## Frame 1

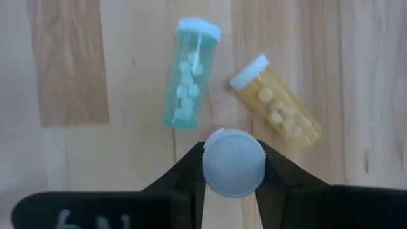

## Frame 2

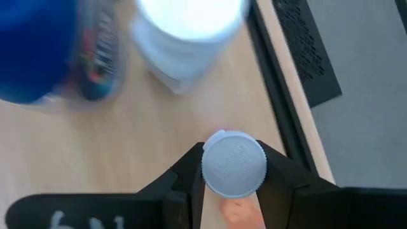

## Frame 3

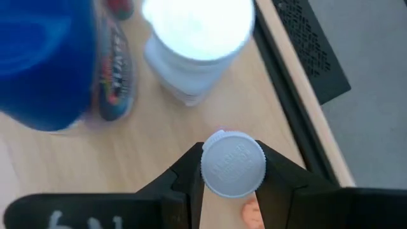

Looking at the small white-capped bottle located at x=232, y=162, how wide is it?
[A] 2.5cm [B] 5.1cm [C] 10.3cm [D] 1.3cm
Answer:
[A]
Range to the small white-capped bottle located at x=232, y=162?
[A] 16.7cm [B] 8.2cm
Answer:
[B]
